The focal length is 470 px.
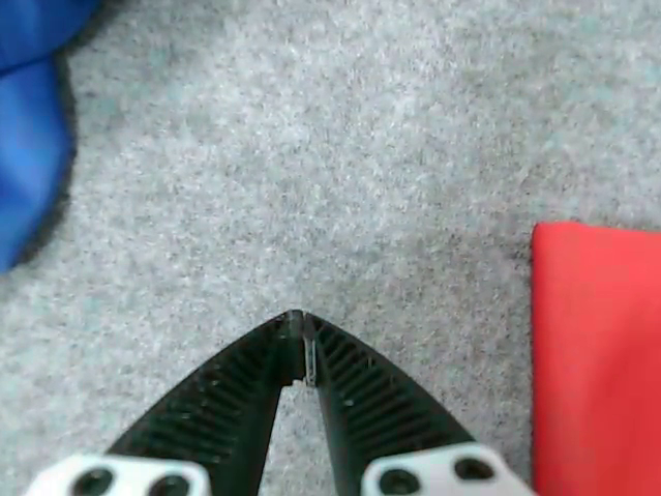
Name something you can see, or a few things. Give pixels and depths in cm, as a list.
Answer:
- red shirt (600, 343): 14.0 cm
- blue shirt (31, 124): 13.3 cm

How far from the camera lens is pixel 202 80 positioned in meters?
0.15

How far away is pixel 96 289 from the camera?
0.458 feet

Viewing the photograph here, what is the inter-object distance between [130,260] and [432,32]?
0.396 ft

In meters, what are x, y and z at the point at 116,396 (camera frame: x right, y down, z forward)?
(-0.063, 0.044, 0.139)

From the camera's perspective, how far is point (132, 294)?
0.461 feet

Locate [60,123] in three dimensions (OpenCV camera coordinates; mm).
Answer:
(-79, -36, 136)

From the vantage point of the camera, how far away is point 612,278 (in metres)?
0.14

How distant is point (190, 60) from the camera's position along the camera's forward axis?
0.15 m

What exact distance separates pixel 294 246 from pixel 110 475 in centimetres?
8.5

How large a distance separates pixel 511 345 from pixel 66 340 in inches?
5.39

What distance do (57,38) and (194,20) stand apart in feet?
0.13

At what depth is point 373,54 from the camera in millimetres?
153

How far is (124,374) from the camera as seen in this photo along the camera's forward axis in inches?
5.48

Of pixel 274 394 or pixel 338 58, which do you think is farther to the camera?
pixel 338 58

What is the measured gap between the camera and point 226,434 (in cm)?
8.5
